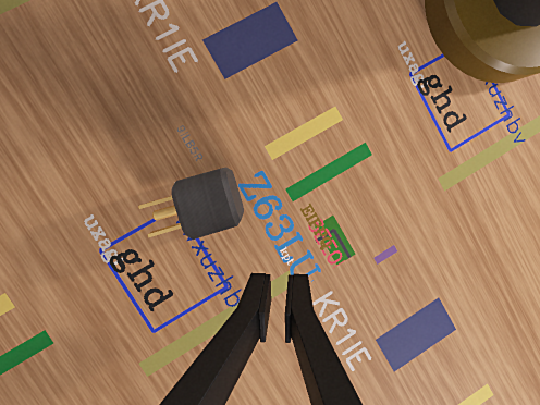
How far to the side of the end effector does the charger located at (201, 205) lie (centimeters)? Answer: Left 3.1 cm.
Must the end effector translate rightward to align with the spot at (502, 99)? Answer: Yes.
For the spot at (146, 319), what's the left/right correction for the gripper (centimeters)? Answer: Left 7.0 cm.
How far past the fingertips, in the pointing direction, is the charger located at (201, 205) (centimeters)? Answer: 1.1 cm.
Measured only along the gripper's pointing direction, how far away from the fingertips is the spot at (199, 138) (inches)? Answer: 2.1 in.
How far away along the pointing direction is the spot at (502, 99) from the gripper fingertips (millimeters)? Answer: 88 mm.
